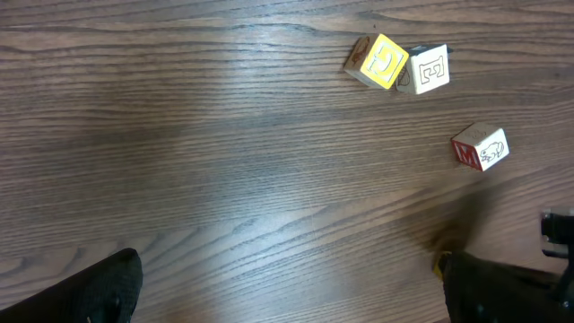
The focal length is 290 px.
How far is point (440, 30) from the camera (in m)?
0.245
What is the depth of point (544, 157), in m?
0.321
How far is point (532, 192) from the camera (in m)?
0.334
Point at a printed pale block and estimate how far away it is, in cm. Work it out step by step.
Position in the image: (425, 75)
Edge pixels: (420, 46), (423, 91)
Size in pixels = √((423 − 420)² + (91 − 46)²) = 45 px
Physical size ≈ 3.6 cm
Depth = focal length × physical size ÷ size in pixels = 290 × 3.6 ÷ 45 = 23.2 cm
